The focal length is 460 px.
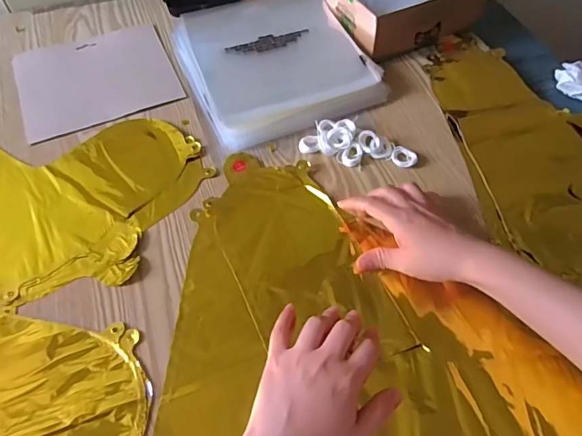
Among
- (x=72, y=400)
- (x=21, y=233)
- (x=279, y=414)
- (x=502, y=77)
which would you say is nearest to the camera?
(x=279, y=414)

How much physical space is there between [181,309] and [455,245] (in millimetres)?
254

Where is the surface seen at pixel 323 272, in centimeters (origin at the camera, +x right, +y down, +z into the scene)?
(3.2, 5.2, 45.4)

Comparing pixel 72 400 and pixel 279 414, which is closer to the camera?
pixel 279 414

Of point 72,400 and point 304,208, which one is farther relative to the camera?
point 304,208

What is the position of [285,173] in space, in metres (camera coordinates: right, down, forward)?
(-0.005, -0.049, 0.512)

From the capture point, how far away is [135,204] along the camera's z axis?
499 mm

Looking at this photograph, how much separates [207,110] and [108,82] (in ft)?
0.53

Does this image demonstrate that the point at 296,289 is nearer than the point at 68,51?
Yes

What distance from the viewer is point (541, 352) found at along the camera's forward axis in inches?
16.29

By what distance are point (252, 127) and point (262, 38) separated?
15.3 cm

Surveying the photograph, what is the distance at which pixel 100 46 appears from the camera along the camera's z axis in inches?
25.48

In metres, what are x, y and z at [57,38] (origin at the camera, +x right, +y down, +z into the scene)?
(-0.335, -0.259, 0.655)

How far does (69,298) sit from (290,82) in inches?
13.50

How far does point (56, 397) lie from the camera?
0.40 meters

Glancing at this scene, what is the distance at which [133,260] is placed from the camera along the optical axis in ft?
1.52

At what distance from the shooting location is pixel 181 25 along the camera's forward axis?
0.62m

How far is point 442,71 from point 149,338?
482mm

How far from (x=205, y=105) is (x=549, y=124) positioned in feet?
1.38

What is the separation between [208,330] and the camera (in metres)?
0.43

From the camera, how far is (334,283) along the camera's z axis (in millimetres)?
448

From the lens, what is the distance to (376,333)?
1.388 ft

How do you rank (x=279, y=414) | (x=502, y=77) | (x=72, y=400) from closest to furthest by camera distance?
(x=279, y=414), (x=72, y=400), (x=502, y=77)
